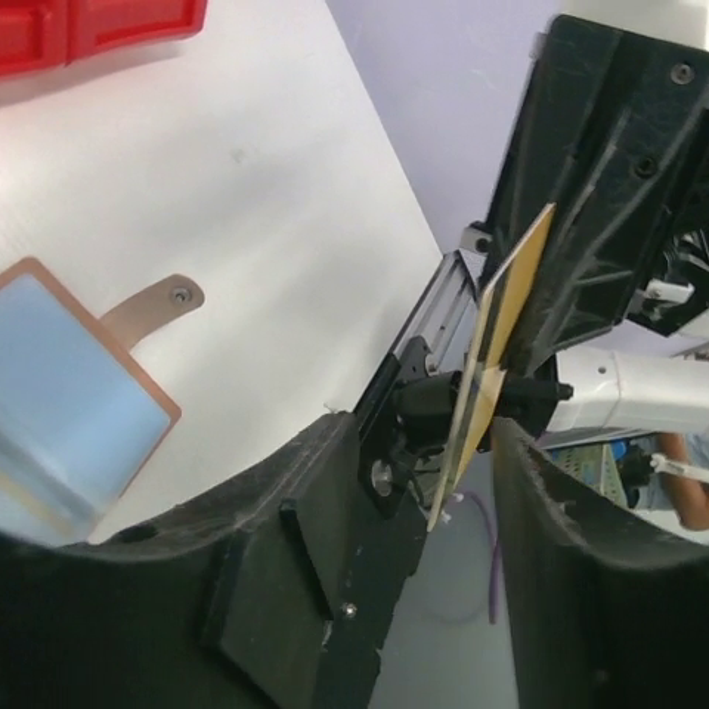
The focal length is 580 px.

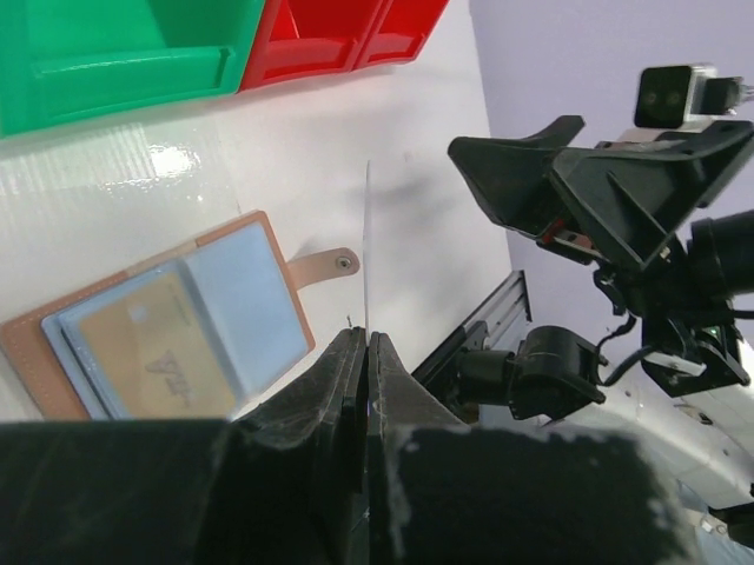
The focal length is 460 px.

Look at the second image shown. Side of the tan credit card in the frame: left.
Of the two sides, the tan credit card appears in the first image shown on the right.
